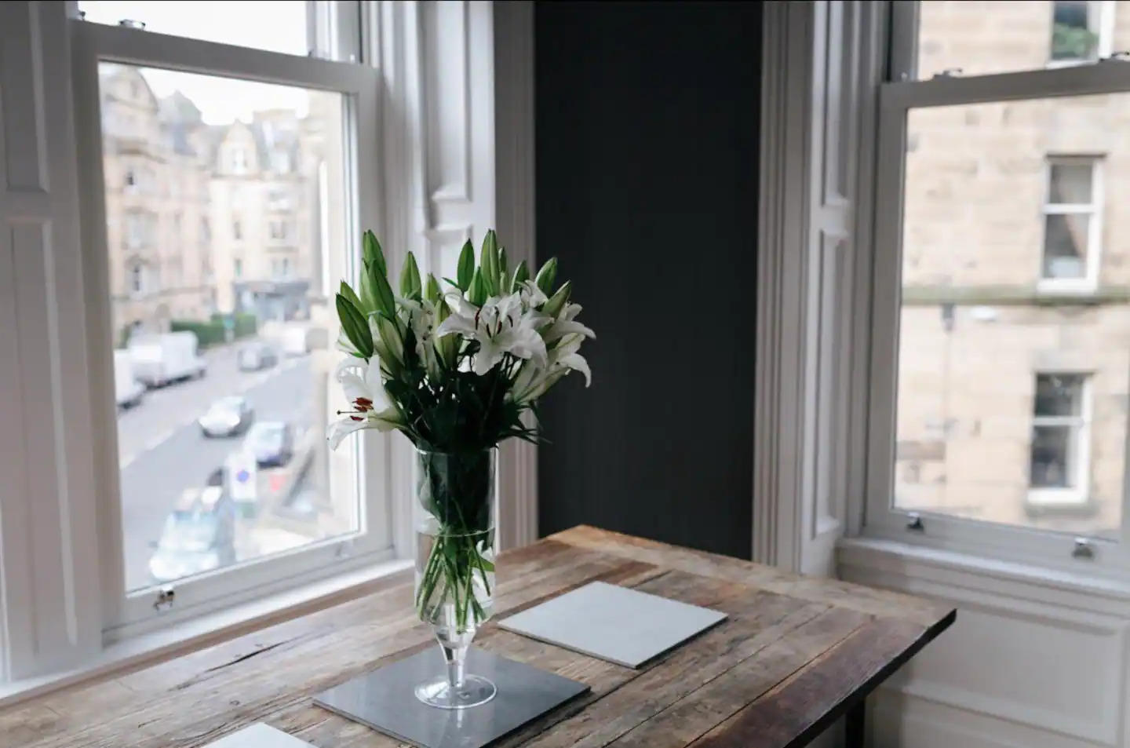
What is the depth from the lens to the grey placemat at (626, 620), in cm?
165.5
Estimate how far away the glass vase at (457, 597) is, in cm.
134.3
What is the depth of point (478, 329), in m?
1.283
